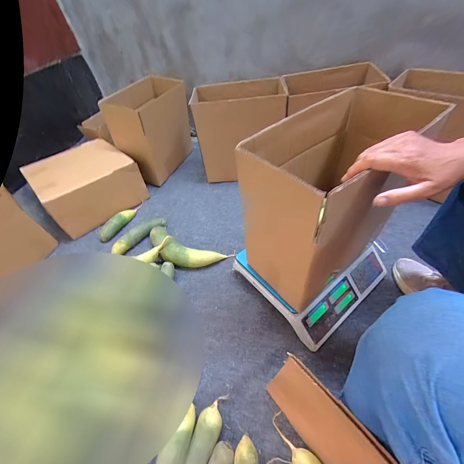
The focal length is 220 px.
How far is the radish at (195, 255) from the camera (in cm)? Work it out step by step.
Edges: (151, 230), (225, 259)
Physical span ≈ 26.5 cm
Span in the image = √((225 - 151)² + (259 - 230)²) = 79 px
Depth = focal length × physical span / span in the image = 220 × 26.5 / 79 = 73.8 cm
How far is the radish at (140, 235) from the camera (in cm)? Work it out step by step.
Edges: (111, 253), (161, 218)
Physical span ≈ 22.4 cm
Span in the image = √((161 - 111)² + (253 - 218)²) = 61 px
Depth = focal length × physical span / span in the image = 220 × 22.4 / 61 = 80.8 cm
